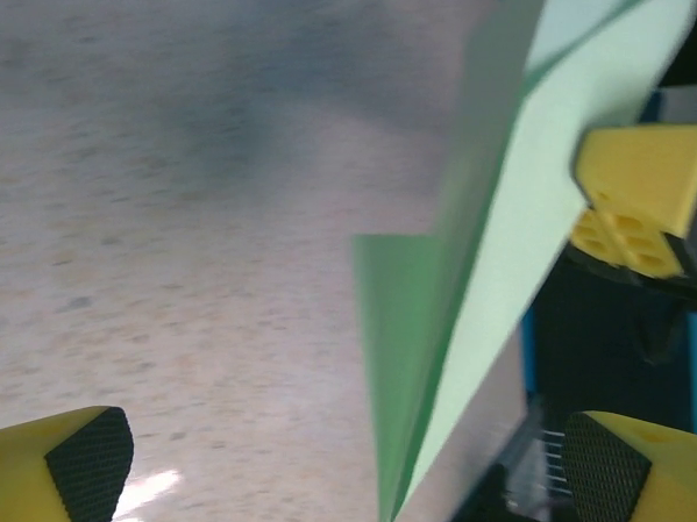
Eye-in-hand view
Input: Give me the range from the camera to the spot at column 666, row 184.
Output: ~13.6 cm
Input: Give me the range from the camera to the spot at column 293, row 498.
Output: ~25.8 cm
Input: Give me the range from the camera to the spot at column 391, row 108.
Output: ~37.2 cm
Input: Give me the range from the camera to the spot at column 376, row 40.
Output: ~35.7 cm
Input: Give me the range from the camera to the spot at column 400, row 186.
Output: ~37.9 cm
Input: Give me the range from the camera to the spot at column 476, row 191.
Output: ~12.5 cm
